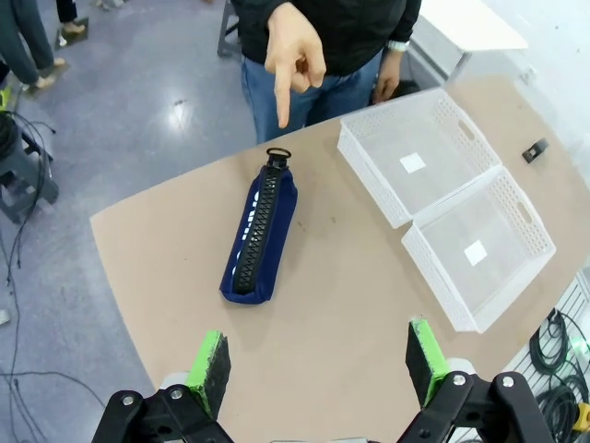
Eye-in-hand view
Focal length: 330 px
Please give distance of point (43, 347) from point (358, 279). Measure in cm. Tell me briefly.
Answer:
The straight-line distance between point (43, 347) and point (358, 279) is 141.1 cm.
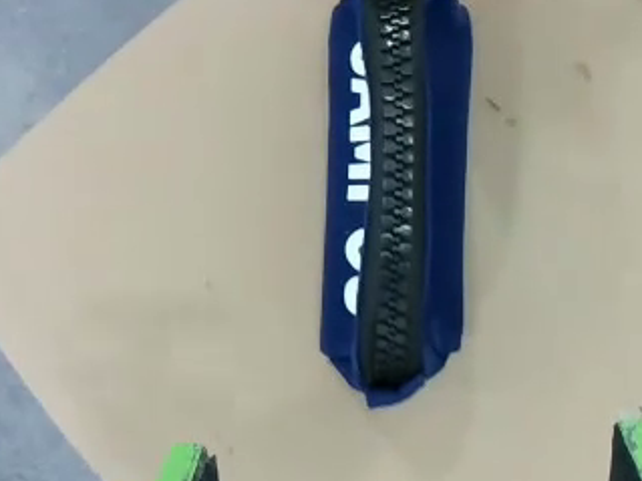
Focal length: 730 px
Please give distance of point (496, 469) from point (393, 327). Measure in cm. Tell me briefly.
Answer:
The straight-line distance between point (496, 469) and point (393, 327) is 13.9 cm.
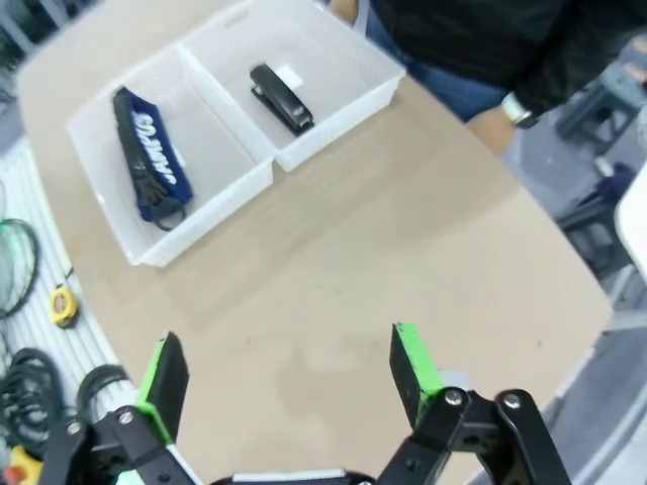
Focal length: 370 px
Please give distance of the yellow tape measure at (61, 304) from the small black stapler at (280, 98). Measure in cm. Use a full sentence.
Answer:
The straight-line distance between the yellow tape measure at (61, 304) and the small black stapler at (280, 98) is 53.9 cm.
